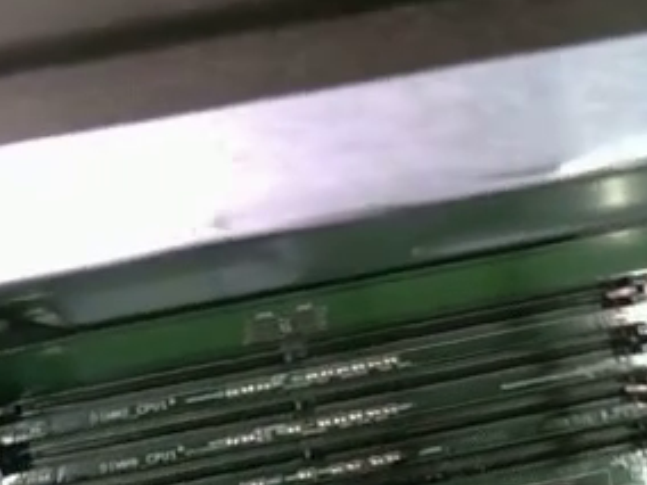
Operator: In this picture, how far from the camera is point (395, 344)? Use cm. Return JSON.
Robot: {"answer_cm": 19.0}
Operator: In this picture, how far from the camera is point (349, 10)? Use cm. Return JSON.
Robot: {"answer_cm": 4.5}
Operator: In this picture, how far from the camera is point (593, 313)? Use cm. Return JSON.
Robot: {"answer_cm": 18.9}
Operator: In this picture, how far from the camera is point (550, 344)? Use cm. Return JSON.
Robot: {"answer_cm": 18.9}
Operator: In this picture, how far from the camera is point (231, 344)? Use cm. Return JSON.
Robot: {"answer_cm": 19.0}
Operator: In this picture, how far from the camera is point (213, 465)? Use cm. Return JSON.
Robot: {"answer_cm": 18.6}
